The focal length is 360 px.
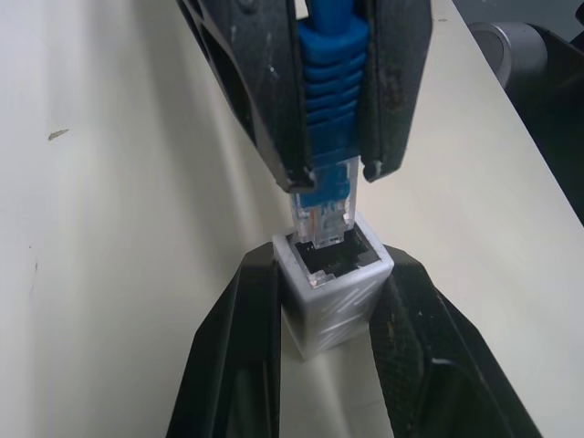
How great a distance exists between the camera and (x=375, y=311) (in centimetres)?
8.3

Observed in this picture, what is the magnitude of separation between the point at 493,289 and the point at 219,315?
0.280ft

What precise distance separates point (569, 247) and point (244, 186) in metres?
0.110

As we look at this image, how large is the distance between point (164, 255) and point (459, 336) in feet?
0.281

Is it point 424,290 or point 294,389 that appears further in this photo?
point 294,389

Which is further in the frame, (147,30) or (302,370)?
(147,30)

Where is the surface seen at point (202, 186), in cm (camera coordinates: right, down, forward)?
(-3.1, -1.2, 12.4)

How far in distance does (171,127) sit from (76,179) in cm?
3.8

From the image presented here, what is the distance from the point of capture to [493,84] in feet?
0.497

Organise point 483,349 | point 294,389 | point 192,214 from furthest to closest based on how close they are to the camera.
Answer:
point 192,214 → point 294,389 → point 483,349

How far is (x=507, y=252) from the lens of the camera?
11.5cm

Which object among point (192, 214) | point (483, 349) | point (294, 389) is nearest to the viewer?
point (483, 349)

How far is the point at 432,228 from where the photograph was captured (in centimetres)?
11.6

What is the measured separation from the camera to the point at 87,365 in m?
0.097

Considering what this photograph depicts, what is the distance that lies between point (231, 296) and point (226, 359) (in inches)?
0.51

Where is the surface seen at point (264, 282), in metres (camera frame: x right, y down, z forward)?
(-0.006, 0.012, 0.072)

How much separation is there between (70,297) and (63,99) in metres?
0.085

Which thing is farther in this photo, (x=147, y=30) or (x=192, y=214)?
(x=147, y=30)

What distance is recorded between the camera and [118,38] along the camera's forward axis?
16.0 centimetres

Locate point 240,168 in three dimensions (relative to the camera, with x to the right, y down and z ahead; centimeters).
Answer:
(-1.8, -1.9, 12.9)

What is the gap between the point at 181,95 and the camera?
0.475ft

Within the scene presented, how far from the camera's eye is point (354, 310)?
8.0cm

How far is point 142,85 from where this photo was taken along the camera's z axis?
147 millimetres
